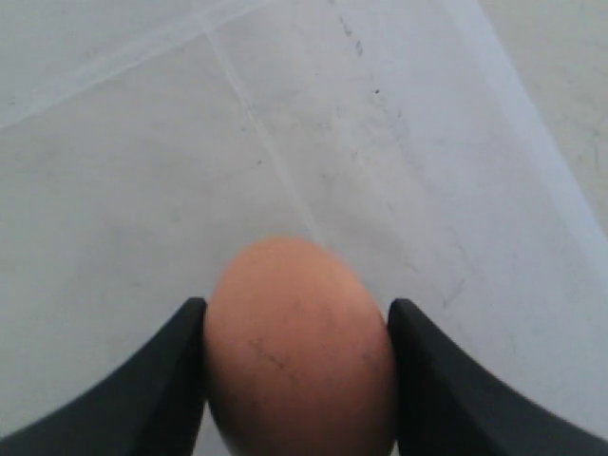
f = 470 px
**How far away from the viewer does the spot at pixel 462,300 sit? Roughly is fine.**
I'd estimate 15cm.

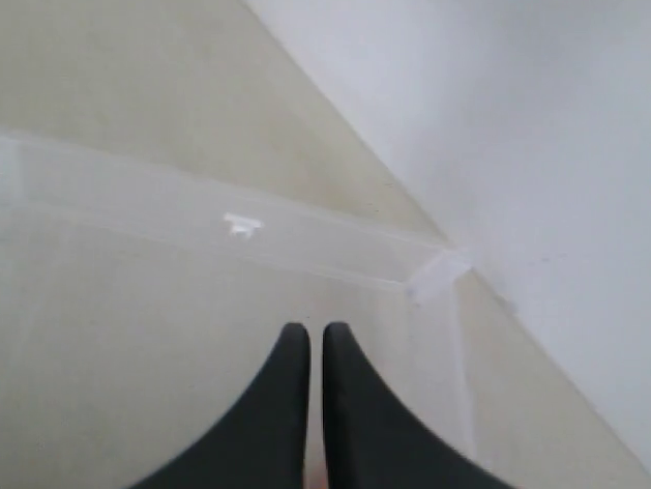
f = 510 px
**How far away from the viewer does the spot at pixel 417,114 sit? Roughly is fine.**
I'd estimate 48cm.

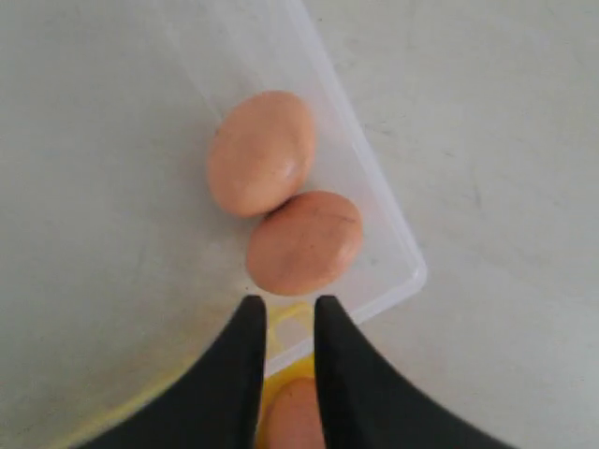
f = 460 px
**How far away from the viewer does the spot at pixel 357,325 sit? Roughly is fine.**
I'd estimate 10cm.

